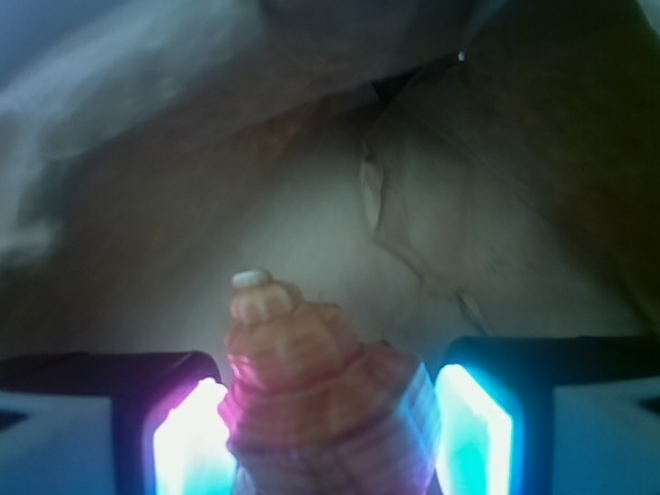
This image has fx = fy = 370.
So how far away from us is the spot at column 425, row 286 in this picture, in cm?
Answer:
Close to 14.6 cm.
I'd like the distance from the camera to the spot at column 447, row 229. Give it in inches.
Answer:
About 5.8 in from the camera.
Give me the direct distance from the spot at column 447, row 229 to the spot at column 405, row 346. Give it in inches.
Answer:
1.9 in or so.
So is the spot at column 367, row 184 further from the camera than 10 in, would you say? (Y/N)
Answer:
N.
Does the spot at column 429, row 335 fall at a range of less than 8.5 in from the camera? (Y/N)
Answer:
Y.
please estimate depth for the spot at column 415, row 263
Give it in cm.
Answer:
About 14.7 cm.
